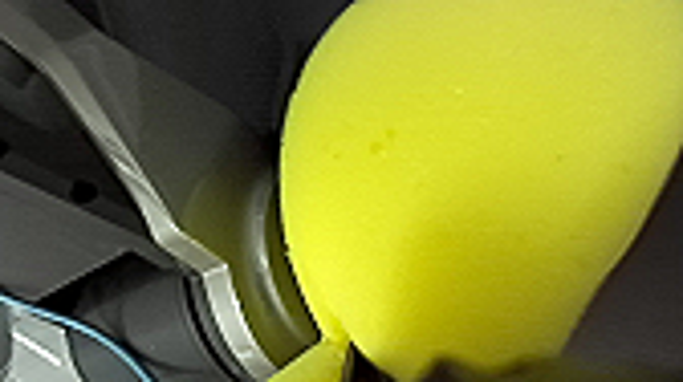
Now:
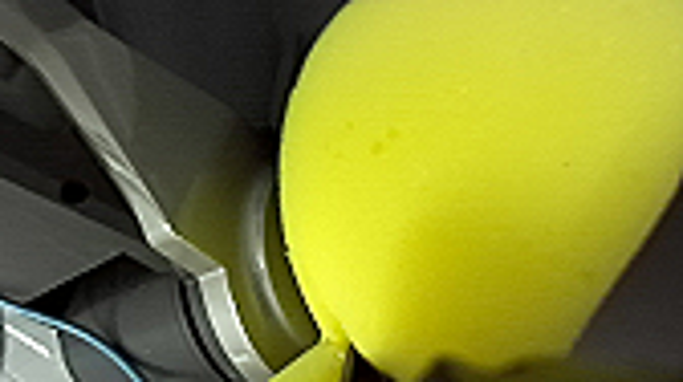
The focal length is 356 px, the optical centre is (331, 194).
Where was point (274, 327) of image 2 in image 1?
[277, 324]
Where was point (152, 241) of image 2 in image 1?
[157, 238]
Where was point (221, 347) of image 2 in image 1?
[225, 342]
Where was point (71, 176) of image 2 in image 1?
[80, 177]
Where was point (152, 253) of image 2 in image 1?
[156, 249]
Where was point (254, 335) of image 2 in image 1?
[257, 331]
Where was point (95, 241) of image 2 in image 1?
[104, 238]
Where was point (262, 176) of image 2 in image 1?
[263, 178]
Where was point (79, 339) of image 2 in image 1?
[84, 334]
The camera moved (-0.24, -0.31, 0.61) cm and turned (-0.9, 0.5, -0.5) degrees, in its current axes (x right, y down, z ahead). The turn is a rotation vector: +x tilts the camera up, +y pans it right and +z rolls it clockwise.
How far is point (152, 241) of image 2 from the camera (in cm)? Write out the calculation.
Same point in image 1: (157, 238)
Lens distortion: small
Without the rotation = (157, 238) rotated by (0.9, -0.5, 0.5) degrees = (153, 231)
Parallax in y = 231 - 241 = -10 px
Pixels from centre = 231 - 194 = 37 px
Depth = (focal length * move down - pixels from centre * move ahead) / parallax = (356 * (-0.31) - 37 * 0.61) / (-10) = (-110.36 - 22.57) / (-10) = -132.93 / (-10) = 13.3 cm
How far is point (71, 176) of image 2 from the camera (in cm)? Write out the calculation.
Same point in image 1: (80, 177)
Lens distortion: small
Without the rotation = (80, 177) rotated by (0.9, -0.5, 0.5) degrees = (75, 169)
Parallax in y = 169 - 176 = -7 px, too small to triangulate
Estimated depth: about 12.2 cm
